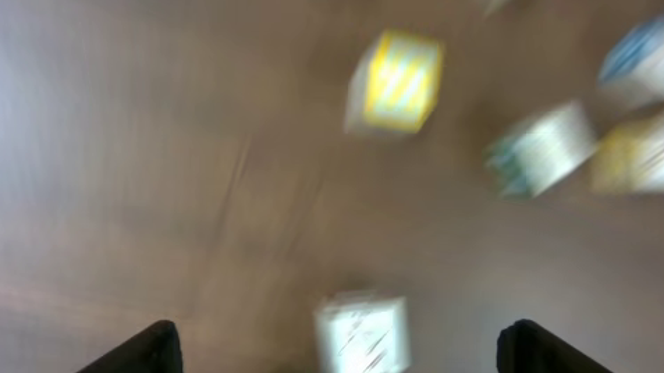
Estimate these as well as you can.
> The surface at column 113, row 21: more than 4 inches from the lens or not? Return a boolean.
True
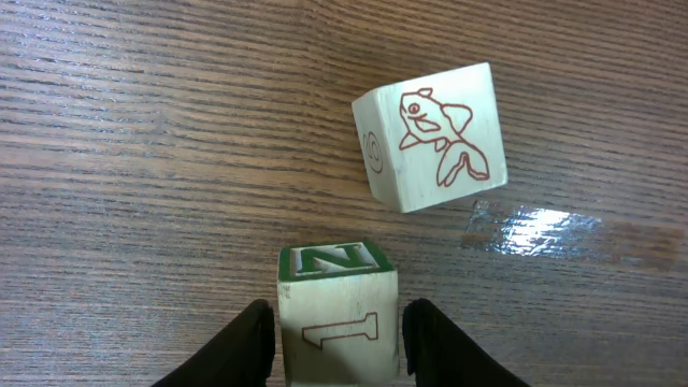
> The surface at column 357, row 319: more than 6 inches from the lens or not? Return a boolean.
False
